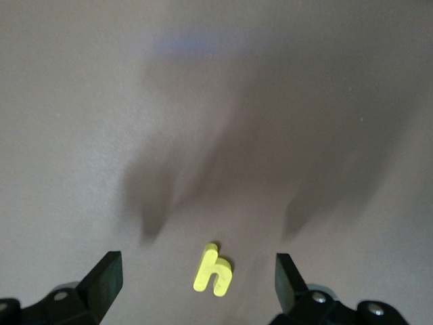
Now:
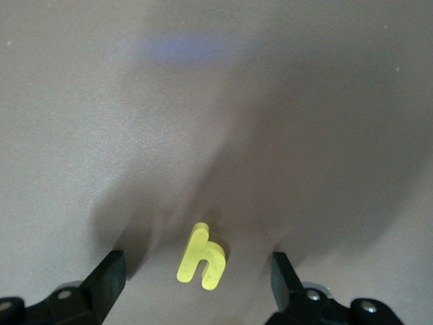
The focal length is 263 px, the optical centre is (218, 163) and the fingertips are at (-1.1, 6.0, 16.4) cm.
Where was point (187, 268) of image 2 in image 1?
[201, 280]
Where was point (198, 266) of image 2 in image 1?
[210, 278]
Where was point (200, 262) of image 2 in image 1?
[212, 275]
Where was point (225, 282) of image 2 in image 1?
[232, 288]
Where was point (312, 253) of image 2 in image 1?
[308, 254]
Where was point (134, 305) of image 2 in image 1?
[158, 310]
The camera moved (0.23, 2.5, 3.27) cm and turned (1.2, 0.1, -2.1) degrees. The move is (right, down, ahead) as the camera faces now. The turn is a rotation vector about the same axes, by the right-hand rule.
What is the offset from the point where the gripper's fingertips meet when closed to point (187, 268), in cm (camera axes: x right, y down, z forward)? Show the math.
In image 1: (201, 280)
Lens distortion: small
Corrected for the turn = (201, 280) rotated by (-1.2, -0.1, 2.1) degrees = (196, 286)
Shift in y = 286 - 268 = 18 px
Pixels from centre = 286 - 163 = 123 px
Depth = (focal length * move down - pixels from centre * move ahead) / shift = (263 * 2.5 - 123 * 3.27) / 18 = (657.5 - 402.21) / 18 = 255.29 / 18 = 14.2 cm
Right of the camera = (x - centre x) * depth / focal length = (187 - 218) * 14.2 / 263 = -1.7 cm
Down from the camera = (y - centre y) * depth / focal length = (268 - 163) * 14.2 / 263 = 5.7 cm
Offset = (right, down, depth) - fingertips = (-1.7, 5.7, 14.2) - (-1.1, 6.0, 16.4) = (-0.6, -0.3, -2.2) cm
Between the fingers? yes
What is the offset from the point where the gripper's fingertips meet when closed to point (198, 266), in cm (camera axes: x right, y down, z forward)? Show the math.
In image 1: (210, 278)
Lens distortion: small
Corrected for the turn = (210, 278) rotated by (-1.2, -0.1, 2.1) degrees = (205, 284)
Shift in y = 284 - 266 = 18 px
Pixels from centre = 284 - 163 = 121 px
Depth = (focal length * move down - pixels from centre * move ahead) / shift = (263 * 2.5 - 121 * 3.27) / 18 = (657.5 - 395.67) / 18 = 261.83 / 18 = 14.5 cm
Right of the camera = (x - centre x) * depth / focal length = (198 - 218) * 14.5 / 263 = -1.1 cm
Down from the camera = (y - centre y) * depth / focal length = (266 - 163) * 14.5 / 263 = 5.7 cm
Offset = (right, down, depth) - fingertips = (-1.1, 5.7, 14.5) - (-1.1, 6.0, 16.4) = (0.0, -0.3, -1.9) cm
Between the fingers? yes
